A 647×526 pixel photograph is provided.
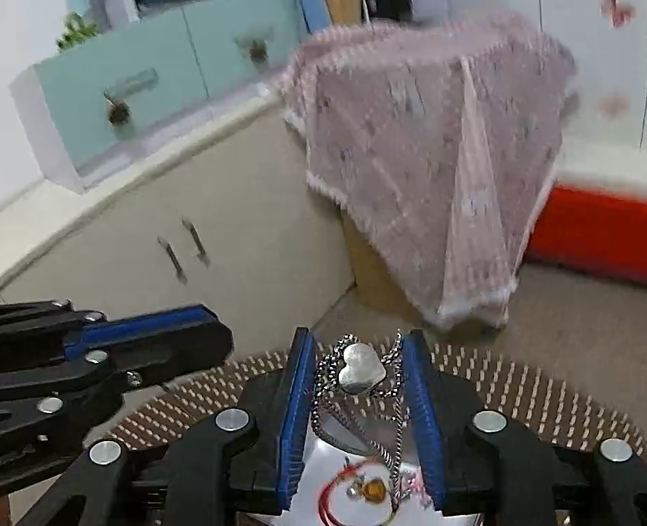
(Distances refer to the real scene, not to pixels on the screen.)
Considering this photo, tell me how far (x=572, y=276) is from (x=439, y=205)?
714mm

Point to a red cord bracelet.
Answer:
[339, 507]

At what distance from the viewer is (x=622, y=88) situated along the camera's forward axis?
1.076 meters

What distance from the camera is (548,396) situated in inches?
11.59

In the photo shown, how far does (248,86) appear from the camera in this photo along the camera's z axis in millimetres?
1012

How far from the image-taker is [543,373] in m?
0.314

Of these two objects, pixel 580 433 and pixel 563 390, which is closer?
pixel 580 433

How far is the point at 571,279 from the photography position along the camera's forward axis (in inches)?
50.23

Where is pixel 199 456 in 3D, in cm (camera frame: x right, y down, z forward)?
(-2.3, 3.6, 7.1)

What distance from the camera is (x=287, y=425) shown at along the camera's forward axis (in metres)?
0.083

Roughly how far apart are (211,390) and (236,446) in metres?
0.340

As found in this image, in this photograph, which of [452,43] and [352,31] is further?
[352,31]

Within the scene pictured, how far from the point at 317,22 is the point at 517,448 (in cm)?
120.3

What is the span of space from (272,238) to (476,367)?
0.808 meters

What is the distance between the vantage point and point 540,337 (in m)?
1.142

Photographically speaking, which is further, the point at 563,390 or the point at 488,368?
the point at 488,368

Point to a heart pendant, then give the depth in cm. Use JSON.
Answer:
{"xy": [357, 370], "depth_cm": 12.0}

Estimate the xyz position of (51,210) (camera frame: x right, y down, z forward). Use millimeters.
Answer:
(-585, -101, 765)

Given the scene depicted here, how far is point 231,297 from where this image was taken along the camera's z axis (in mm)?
1028
